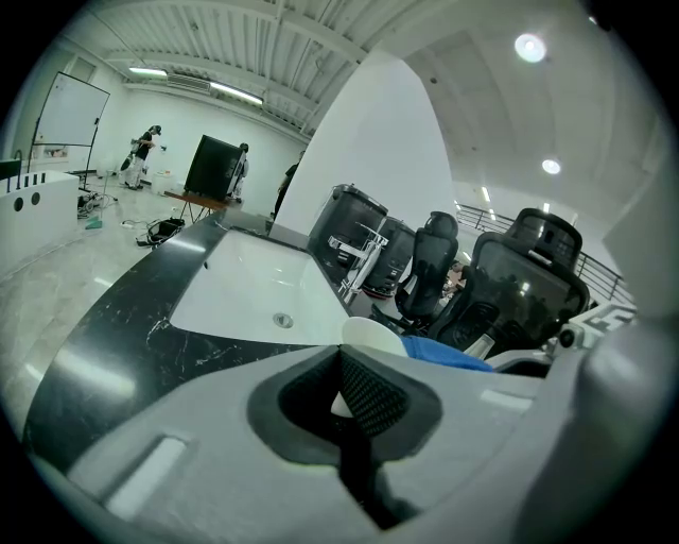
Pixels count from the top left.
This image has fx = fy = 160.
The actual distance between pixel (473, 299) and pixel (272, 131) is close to 5.07 m.
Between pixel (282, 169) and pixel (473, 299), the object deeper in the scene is pixel (282, 169).
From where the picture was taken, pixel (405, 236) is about 1.99 m away.
